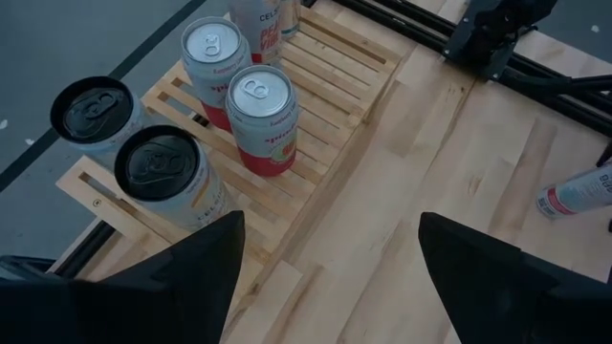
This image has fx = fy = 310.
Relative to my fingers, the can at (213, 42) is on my left.
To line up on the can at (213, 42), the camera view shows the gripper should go up.
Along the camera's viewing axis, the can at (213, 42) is 28.1 cm out.
